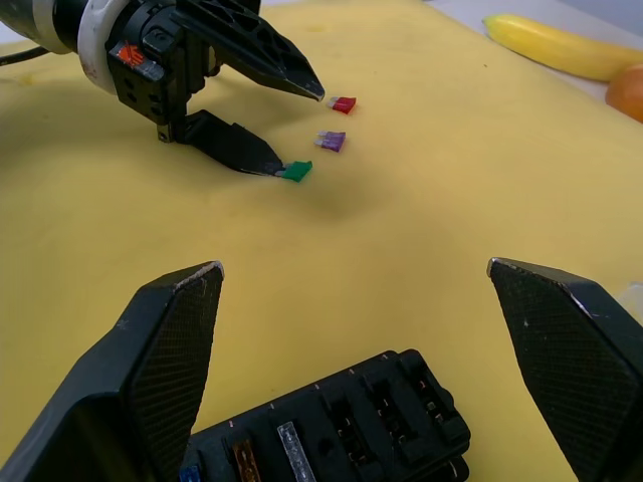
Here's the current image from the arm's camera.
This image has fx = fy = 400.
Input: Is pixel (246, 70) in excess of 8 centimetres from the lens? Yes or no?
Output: yes
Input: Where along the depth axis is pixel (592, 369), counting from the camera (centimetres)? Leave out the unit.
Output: 6.6
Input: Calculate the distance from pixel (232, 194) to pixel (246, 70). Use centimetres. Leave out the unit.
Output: 6.7
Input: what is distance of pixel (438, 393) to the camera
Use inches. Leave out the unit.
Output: 5.3
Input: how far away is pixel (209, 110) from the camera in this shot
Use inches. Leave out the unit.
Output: 11.0
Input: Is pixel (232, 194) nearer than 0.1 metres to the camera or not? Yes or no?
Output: no
